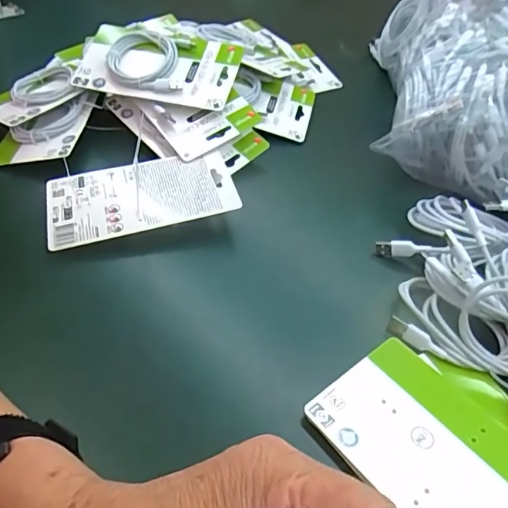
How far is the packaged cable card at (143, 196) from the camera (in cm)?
49.1
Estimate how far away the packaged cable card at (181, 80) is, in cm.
58.2
